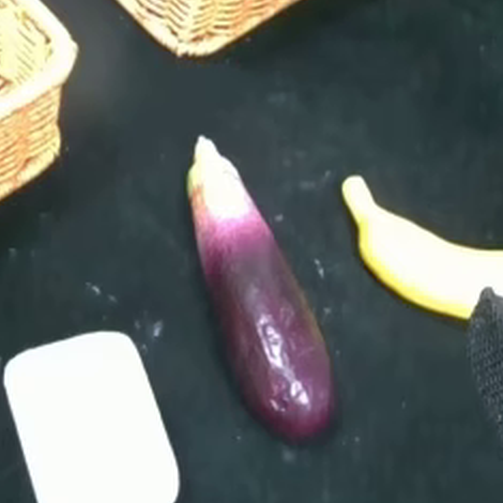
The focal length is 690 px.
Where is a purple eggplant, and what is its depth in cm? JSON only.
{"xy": [260, 317], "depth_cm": 31.7}
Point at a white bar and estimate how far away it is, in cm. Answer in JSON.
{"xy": [93, 437], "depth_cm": 29.2}
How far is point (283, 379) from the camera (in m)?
0.31
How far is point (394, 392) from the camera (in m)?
0.35
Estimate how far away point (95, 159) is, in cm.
37.3
